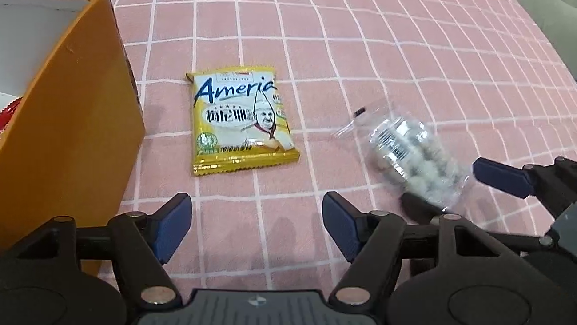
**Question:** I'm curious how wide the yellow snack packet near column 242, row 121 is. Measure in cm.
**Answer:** ~6.3 centimetres

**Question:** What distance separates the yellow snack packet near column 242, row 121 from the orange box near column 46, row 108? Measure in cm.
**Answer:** ~13.4 centimetres

